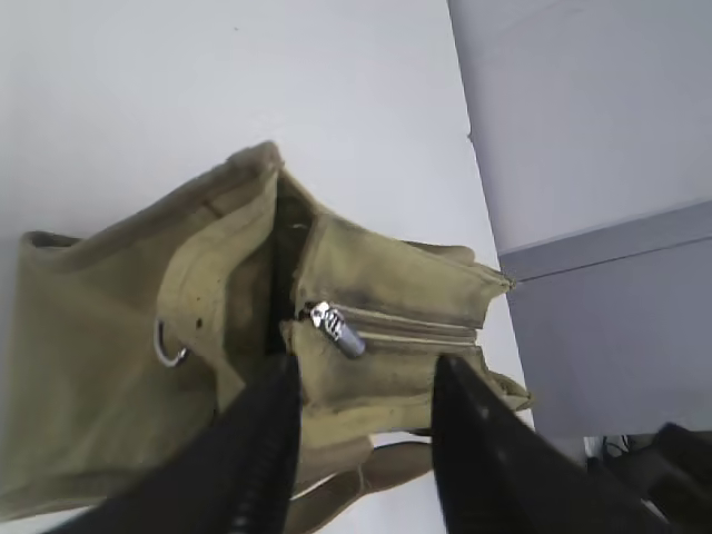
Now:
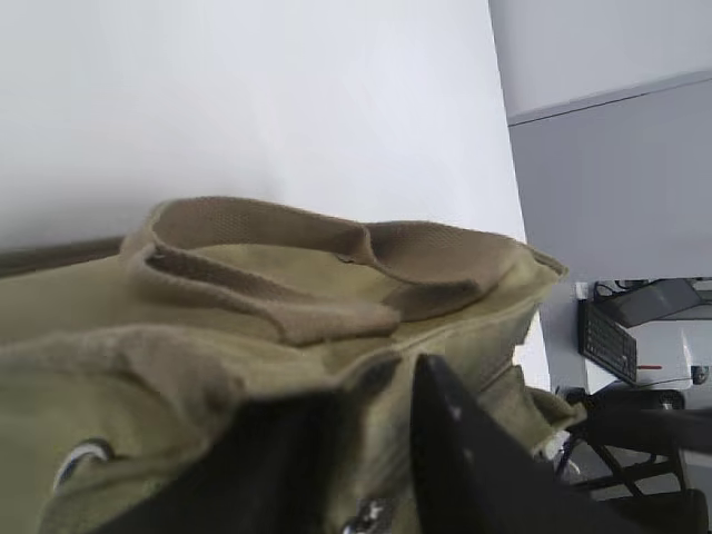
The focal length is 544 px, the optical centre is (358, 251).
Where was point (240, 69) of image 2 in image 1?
[292, 144]
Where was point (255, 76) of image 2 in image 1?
[300, 150]
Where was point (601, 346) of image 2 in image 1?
hidden
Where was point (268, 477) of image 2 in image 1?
on the gripper
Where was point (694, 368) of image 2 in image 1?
out of view
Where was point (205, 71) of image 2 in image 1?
[270, 139]
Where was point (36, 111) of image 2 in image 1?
[172, 131]
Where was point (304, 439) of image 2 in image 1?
on the gripper
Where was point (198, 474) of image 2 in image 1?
on the gripper
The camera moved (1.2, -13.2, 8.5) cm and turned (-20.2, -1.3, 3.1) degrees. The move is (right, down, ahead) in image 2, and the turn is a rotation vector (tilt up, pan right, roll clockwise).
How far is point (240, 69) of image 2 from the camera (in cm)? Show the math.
Same point in image 1: (292, 144)
Lens distortion: small
With the camera's turn undone = (292, 144) rotated by (20.2, 1.3, -3.1) degrees = (284, -75)
Shift in y = -75 - 69 = -144 px
Pixels from centre = -75 - 251 = -326 px
Depth = (focal length · move down - pixels from centre · move ahead) / shift = (544 · (-13.2) - (-326) · 8.5) / (-144) = (-7180.8 - (-2771)) / (-144) = -4409.8 / (-144) = 30.6 cm
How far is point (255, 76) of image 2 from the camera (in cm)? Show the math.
Same point in image 1: (300, 150)
Lens distortion: small
With the camera's turn undone = (300, 150) rotated by (20.2, 1.3, -3.1) degrees = (293, -68)
Shift in y = -68 - 76 = -144 px
Pixels from centre = -68 - 251 = -319 px
Depth = (focal length · move down - pixels from centre · move ahead) / shift = (544 · (-13.2) - (-319) · 8.5) / (-144) = (-7180.8 - (-2711.5)) / (-144) = -4469.3 / (-144) = 31.0 cm
